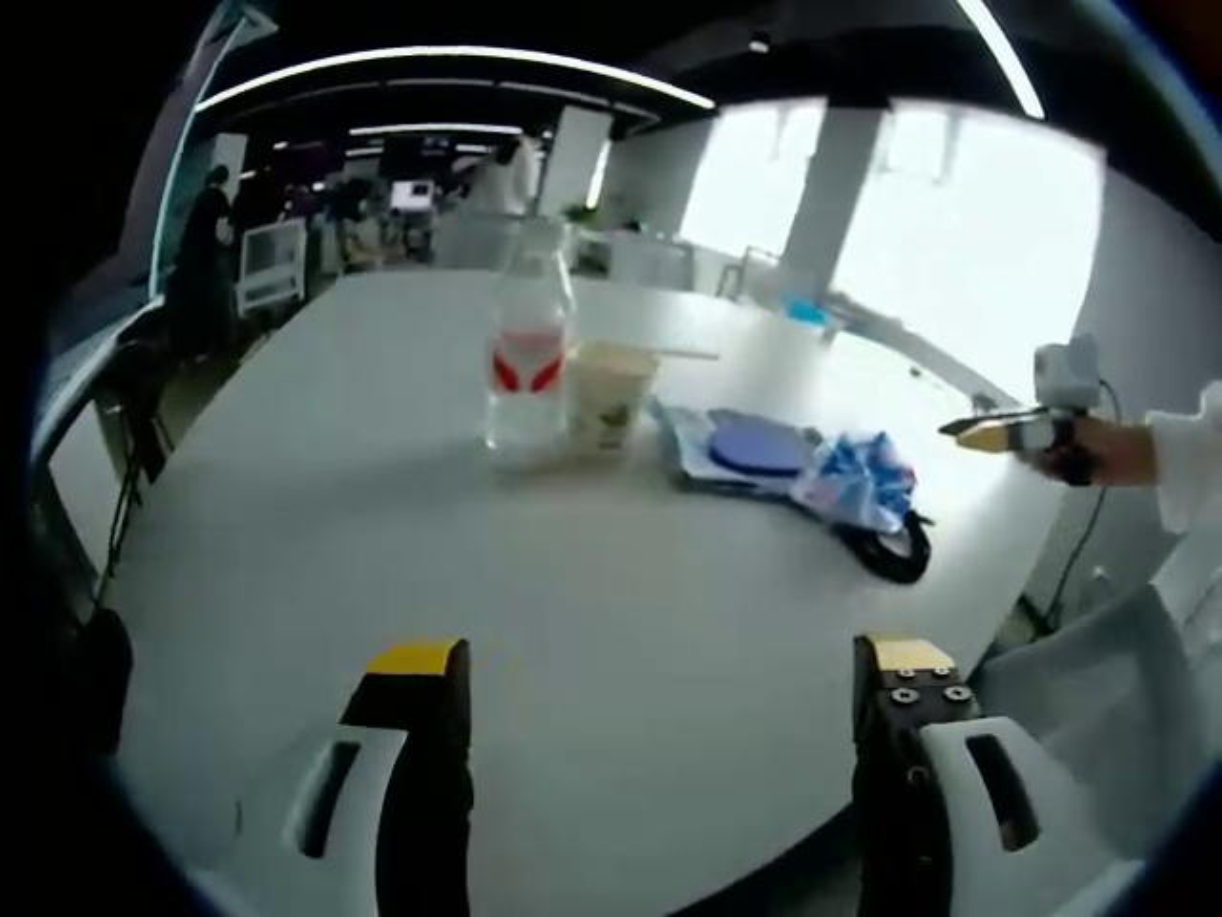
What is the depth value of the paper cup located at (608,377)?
The paper cup located at (608,377) appears at a camera distance of 27.5 centimetres.
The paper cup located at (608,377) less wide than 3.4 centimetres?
no
